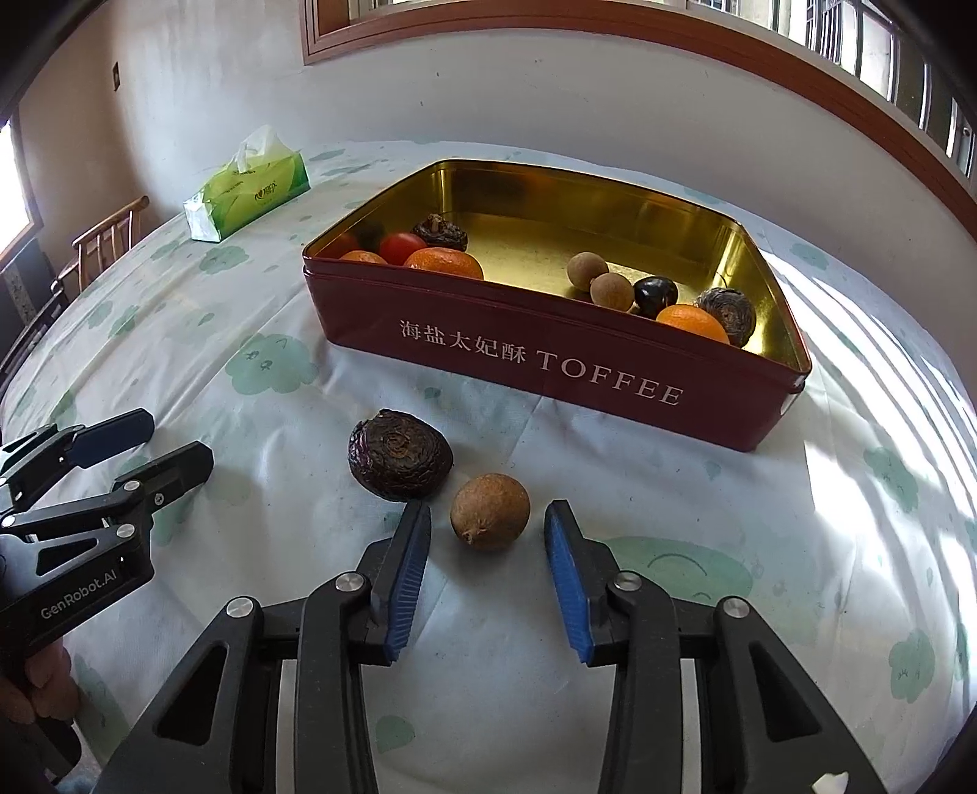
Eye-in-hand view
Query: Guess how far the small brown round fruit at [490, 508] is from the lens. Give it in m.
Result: 0.109
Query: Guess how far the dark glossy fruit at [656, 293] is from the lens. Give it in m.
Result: 0.185
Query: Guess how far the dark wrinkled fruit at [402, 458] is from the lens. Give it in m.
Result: 0.121
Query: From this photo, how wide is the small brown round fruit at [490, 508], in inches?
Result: 0.9
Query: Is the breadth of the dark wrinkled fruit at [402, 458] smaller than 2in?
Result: Yes
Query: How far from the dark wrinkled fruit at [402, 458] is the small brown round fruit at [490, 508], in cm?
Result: 3.4
